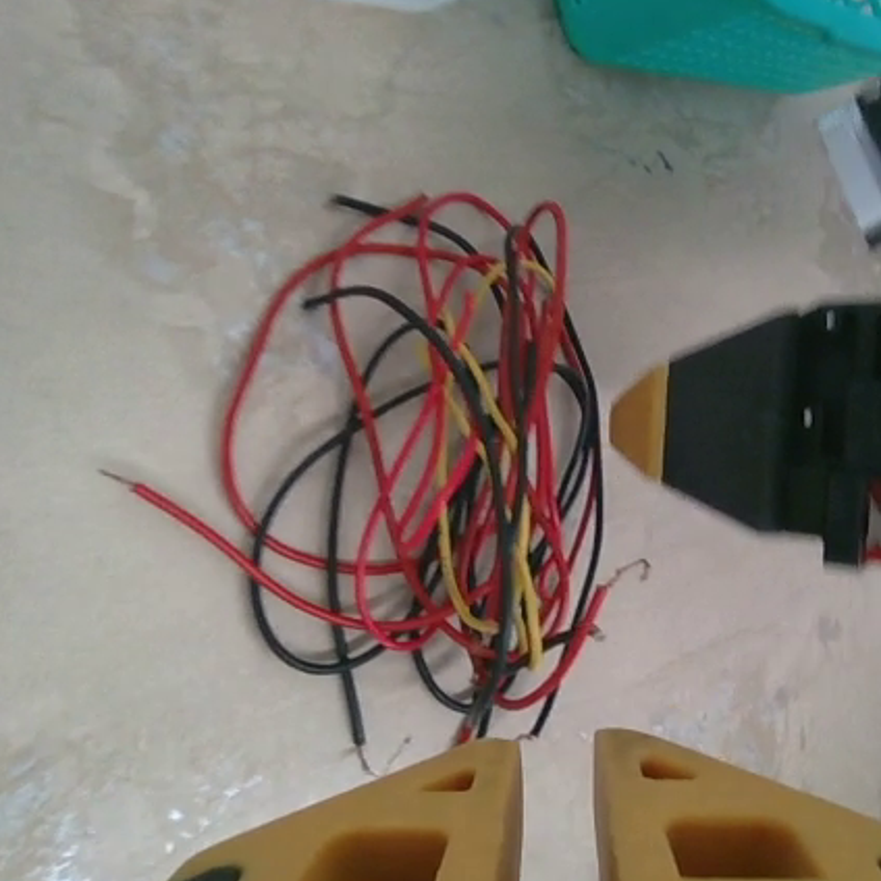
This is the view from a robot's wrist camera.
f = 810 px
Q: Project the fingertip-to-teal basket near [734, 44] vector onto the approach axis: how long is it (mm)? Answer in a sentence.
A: The along-axis distance from the fingertips to the teal basket near [734, 44] works out to 315mm.
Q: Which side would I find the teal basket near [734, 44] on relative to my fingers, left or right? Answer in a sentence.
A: Relative to my fingers, the teal basket near [734, 44] is on my right.
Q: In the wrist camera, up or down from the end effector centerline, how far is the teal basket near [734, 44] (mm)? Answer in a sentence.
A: In end-effector coordinates, the vertical delta from the gripper's pointing axis to the teal basket near [734, 44] is 85mm up.
